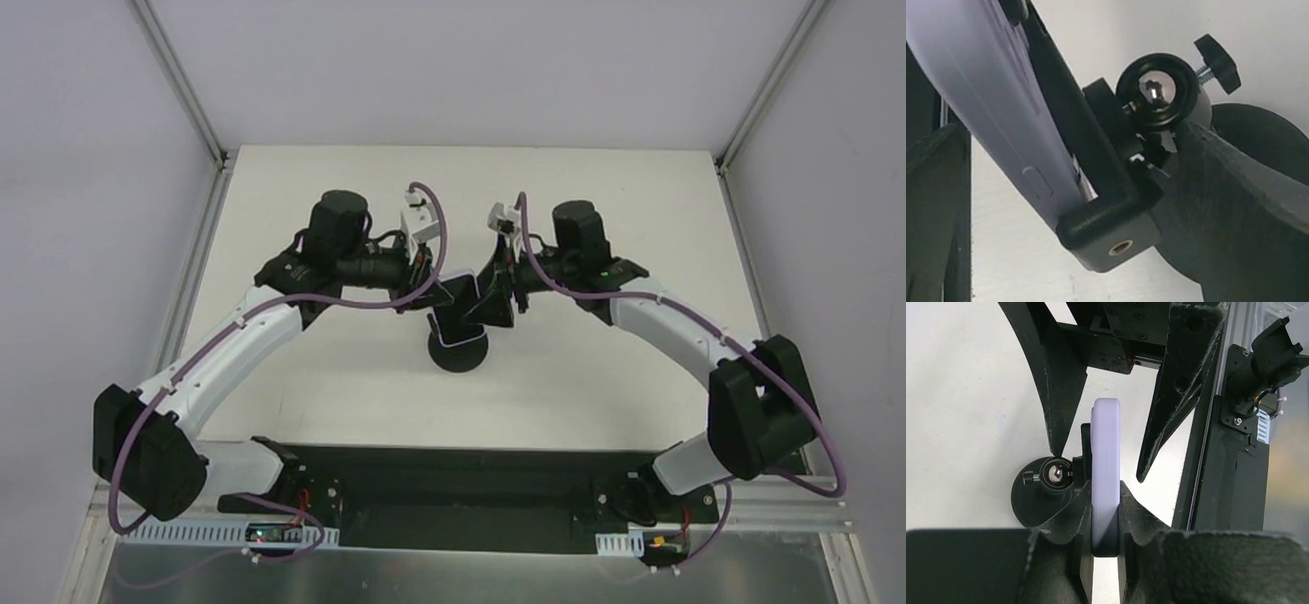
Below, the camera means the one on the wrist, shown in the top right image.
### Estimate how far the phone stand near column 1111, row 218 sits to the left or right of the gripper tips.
0.011 metres right

